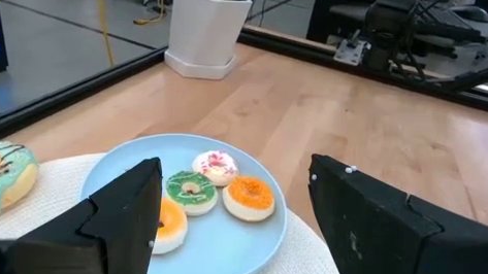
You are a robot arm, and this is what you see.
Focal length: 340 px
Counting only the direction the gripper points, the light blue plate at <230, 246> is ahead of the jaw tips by 13.1 centimetres.
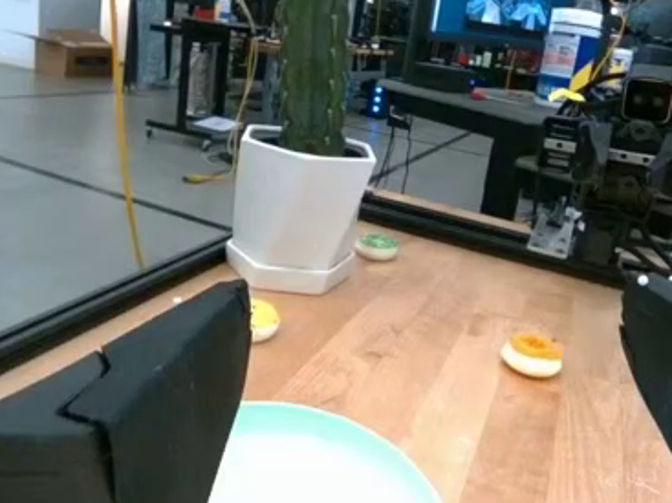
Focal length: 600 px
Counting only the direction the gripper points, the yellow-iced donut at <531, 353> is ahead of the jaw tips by 32.2 centimetres.
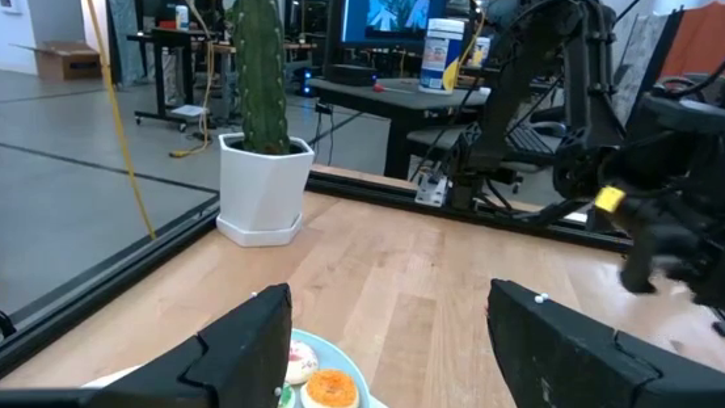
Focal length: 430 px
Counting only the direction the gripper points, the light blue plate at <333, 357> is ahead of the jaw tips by 23.7 centimetres.
